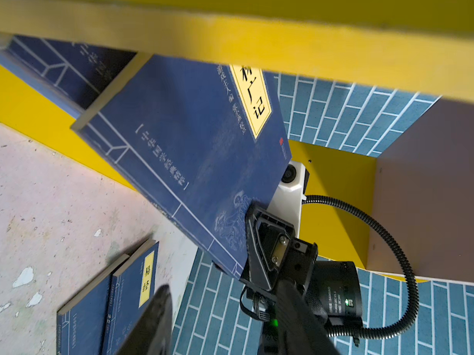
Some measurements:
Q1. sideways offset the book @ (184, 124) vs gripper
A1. That's 18 millimetres left.

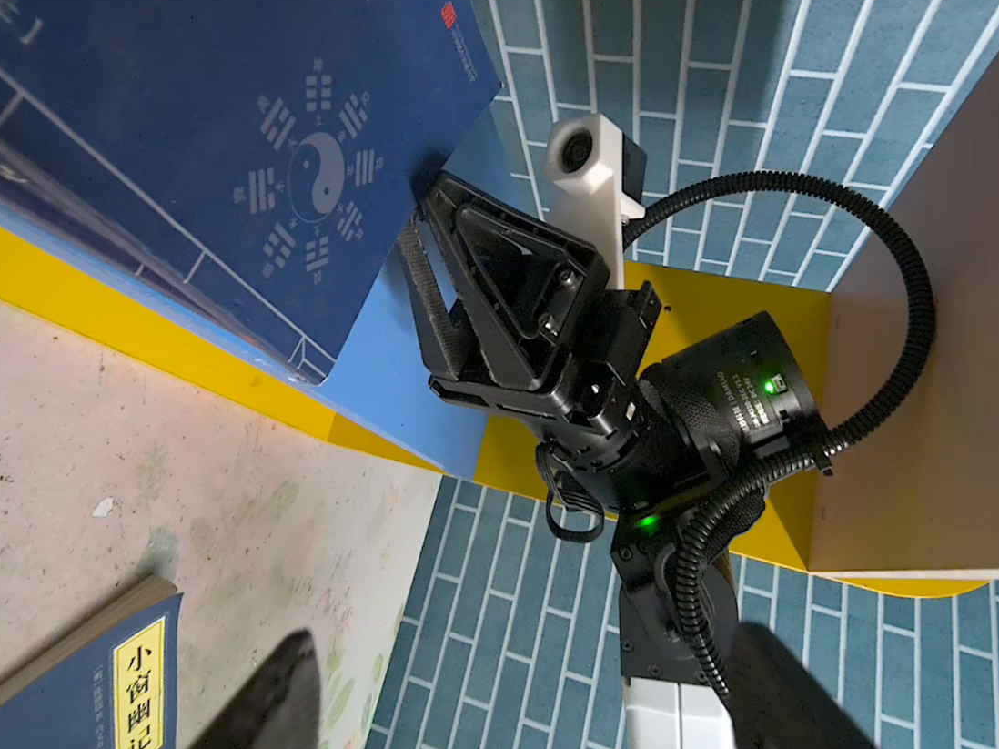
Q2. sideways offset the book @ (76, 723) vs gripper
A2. That's 235 millimetres left.

